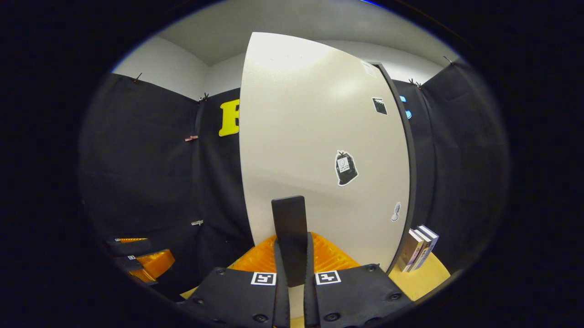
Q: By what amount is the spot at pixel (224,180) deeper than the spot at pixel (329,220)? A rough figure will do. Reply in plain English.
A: By about 0.69 m.
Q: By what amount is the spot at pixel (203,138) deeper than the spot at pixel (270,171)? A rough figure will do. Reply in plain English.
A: By about 0.71 m.
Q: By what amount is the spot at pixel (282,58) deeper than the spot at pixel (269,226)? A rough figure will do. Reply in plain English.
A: By about 0.03 m.
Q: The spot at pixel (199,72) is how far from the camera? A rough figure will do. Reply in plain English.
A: Depth: 0.82 m.
